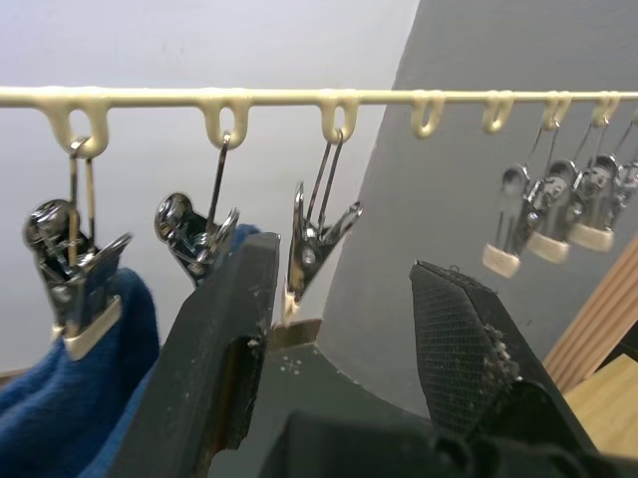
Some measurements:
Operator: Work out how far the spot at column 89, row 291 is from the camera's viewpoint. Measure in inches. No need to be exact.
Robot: 5 inches
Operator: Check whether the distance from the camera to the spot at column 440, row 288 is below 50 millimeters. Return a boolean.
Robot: False
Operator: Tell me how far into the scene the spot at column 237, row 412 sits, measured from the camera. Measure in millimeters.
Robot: 66 millimeters
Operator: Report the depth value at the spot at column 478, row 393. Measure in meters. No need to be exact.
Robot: 0.07 meters
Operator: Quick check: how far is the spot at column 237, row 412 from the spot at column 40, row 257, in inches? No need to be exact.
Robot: 4 inches
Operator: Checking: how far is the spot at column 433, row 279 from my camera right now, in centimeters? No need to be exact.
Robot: 9 centimeters
